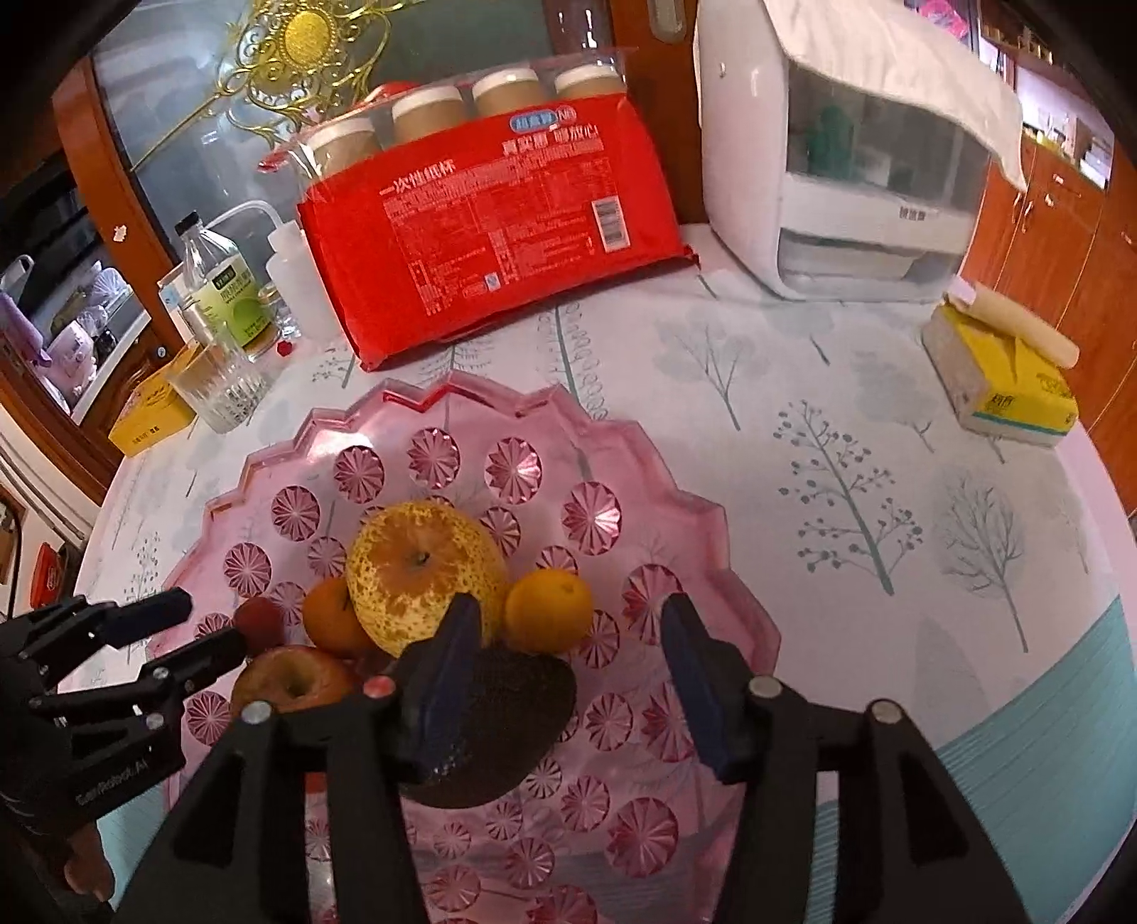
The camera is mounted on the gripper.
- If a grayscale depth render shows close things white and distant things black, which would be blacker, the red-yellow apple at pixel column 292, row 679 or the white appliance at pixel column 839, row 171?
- the white appliance
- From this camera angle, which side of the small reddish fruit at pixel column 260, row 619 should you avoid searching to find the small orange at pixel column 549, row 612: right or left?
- left
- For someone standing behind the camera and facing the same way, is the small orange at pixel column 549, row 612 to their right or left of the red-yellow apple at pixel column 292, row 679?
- right
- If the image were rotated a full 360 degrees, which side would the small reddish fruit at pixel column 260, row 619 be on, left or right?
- left
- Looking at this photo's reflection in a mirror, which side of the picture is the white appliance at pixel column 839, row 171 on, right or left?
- left
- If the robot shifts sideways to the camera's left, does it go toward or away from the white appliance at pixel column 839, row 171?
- away from
